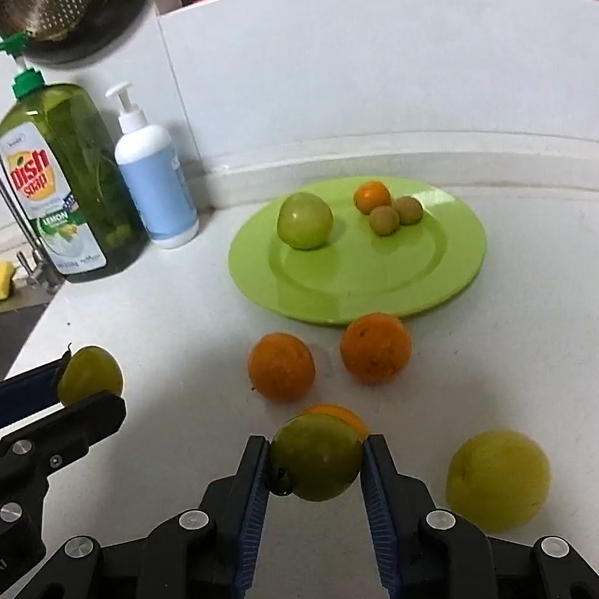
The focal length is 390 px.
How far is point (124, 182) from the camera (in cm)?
36.0
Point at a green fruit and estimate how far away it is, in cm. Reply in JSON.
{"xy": [500, 473], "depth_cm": 14.5}
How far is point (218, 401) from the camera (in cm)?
25.1
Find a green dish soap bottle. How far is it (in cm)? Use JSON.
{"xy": [54, 144], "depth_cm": 26.9}
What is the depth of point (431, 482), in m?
0.192
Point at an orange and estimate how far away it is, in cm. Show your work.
Pixel: (283, 373)
Opposite edges: (247, 366), (314, 366)
Size in the image = 314 − 247 = 67 px
Physical size ≈ 4.0 cm
Depth = focal length × physical size ÷ size in the image = 390 × 4.0 ÷ 67 = 23.3 cm
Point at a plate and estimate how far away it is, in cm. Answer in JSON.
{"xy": [364, 273], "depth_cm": 30.9}
